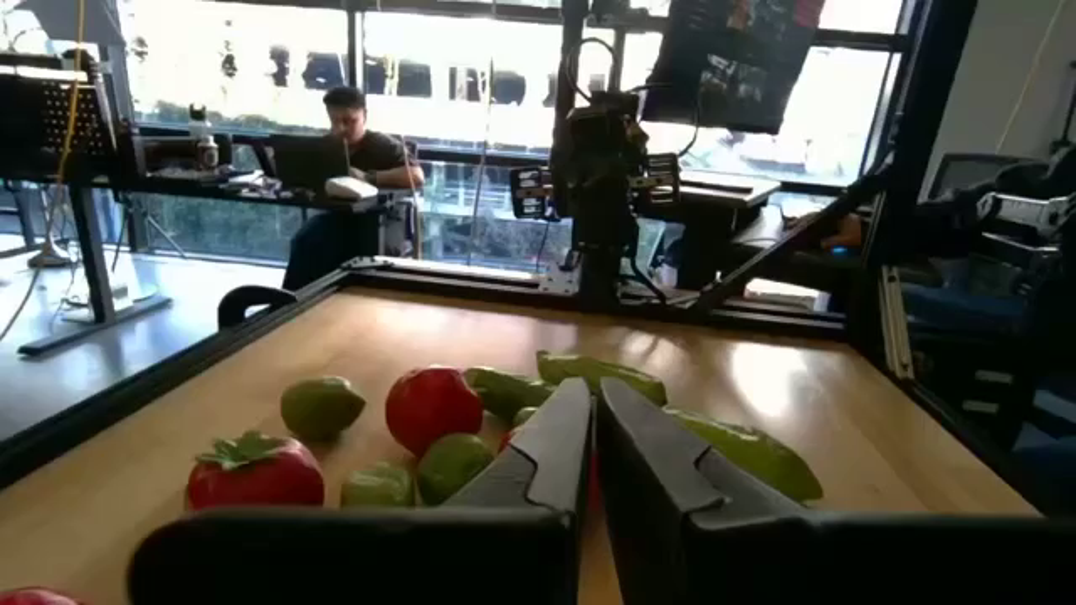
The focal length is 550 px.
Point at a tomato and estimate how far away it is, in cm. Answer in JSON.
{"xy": [259, 469], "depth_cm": 28.5}
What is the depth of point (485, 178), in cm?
328.5
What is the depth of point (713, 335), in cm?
71.7
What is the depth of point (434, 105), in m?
3.19
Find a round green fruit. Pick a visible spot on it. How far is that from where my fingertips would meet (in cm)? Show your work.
Where the fingertips would meet: at (593, 403), depth ≈ 11.0 cm
Round green fruit: at (323, 405), depth ≈ 41.0 cm
Forward = object depth - fingertip depth = 41.0 - 11.0 = 30.0 cm
Right of the fingertips ≈ -17.6 cm
Down from the fingertips ≈ 5.5 cm
Straight-line distance = √(forward² + right² + down²) = √(30.0² + (-17.6)² + 5.5²) = 35.2 cm
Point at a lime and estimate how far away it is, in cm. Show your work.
Pixel: (379, 486)
Edges: (343, 484), (412, 484)
Apparent size = 412 - 343 = 69 px
Real size ≈ 3.9 cm
Distance from the camera = focal length · real size / apparent size = 550 · 3.9 / 69 = 31.1 cm
